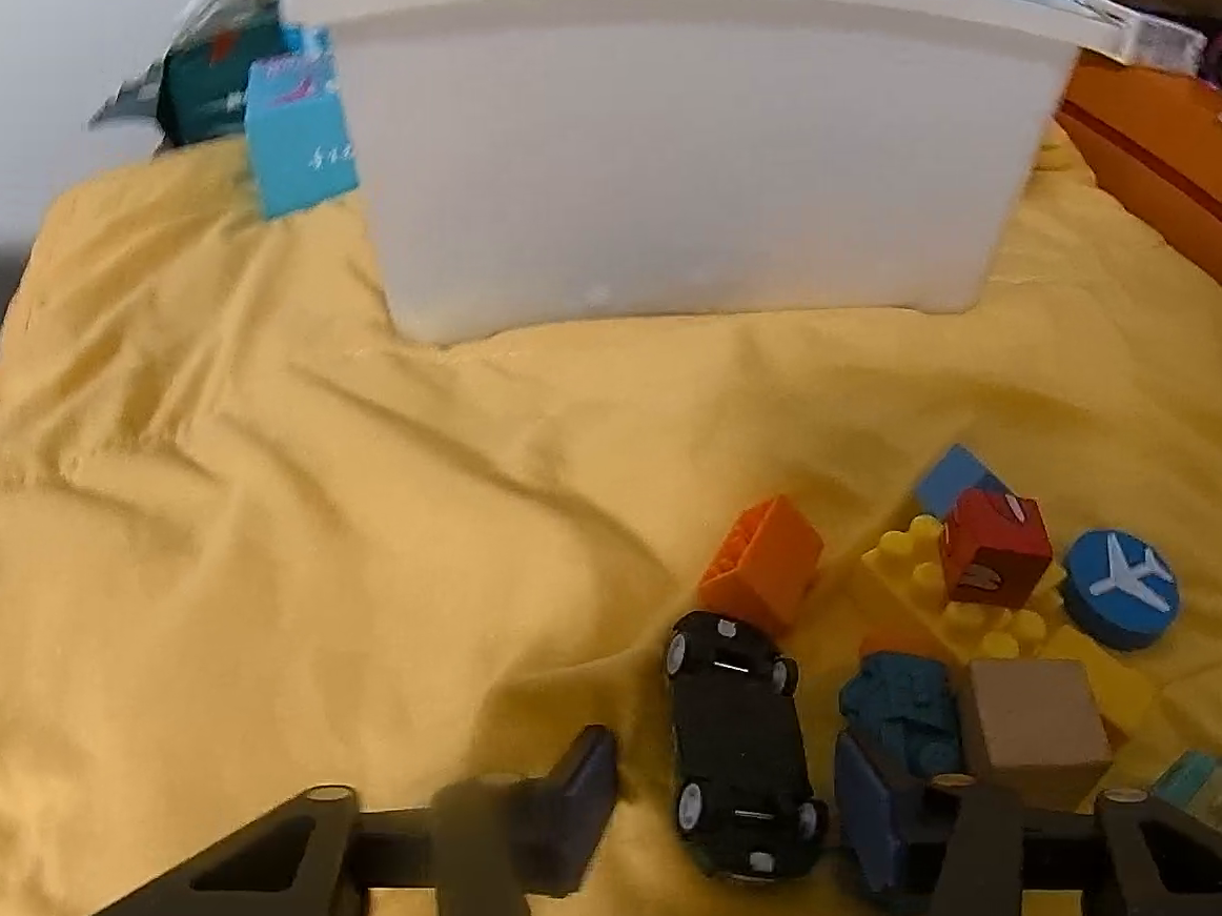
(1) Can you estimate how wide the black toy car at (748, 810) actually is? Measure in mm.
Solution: 27 millimeters or so.
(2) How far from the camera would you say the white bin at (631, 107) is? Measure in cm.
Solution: Estimated at 21 centimeters.
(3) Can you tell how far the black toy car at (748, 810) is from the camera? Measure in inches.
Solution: 6 inches, roughly.
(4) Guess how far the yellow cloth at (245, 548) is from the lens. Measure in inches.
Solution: 7 inches from the camera.
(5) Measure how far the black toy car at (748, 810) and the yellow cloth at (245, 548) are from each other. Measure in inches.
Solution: ~6 inches
